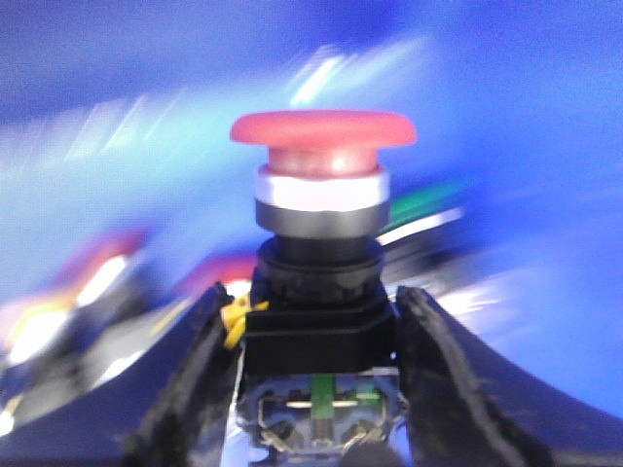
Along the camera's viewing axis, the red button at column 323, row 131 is 0.098 meters out.
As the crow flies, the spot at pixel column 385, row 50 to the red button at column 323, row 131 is 0.184 meters.
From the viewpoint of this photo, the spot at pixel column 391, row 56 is 0.263 meters away.
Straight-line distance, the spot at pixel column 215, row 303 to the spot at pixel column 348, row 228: 0.033 meters.
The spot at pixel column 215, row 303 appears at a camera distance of 0.102 meters.
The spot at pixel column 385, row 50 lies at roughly 0.263 meters from the camera.
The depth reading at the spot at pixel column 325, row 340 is 0.098 meters.
